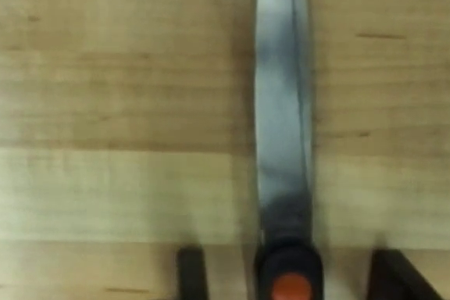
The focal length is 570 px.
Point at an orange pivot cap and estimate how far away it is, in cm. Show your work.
Location: (291, 291)
Edges: (271, 298), (311, 285)
Apparent size = √((311 - 271)² + (298 - 285)²) = 42 px
Physical size ≈ 1.1 cm
Distance from the camera = focal length · physical size / apparent size = 570 · 1.1 / 42 = 14.9 cm
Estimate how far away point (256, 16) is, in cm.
14.3
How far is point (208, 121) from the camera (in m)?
0.16
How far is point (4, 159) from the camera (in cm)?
16.1
